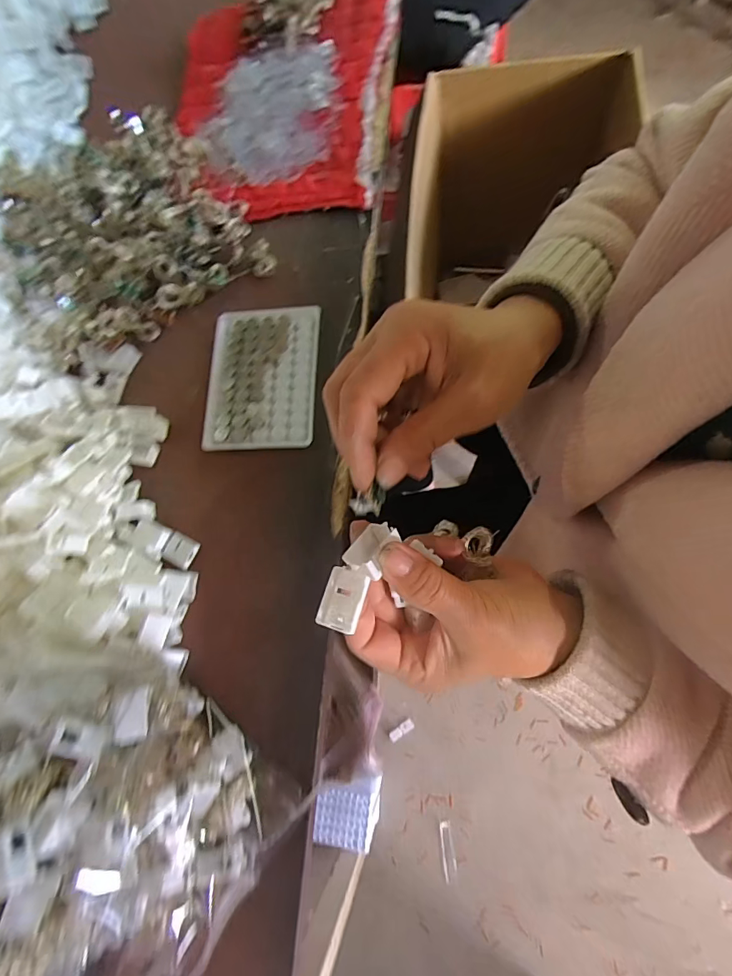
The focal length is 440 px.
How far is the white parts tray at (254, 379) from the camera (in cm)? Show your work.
Edge pixels: (258, 310), (258, 450)
Real size ≈ 12.0 cm
Size in the image = 450 − 310 = 140 px
Depth = focal length × real size ÷ size in the image = 440 × 12.0 ÷ 140 = 37.7 cm
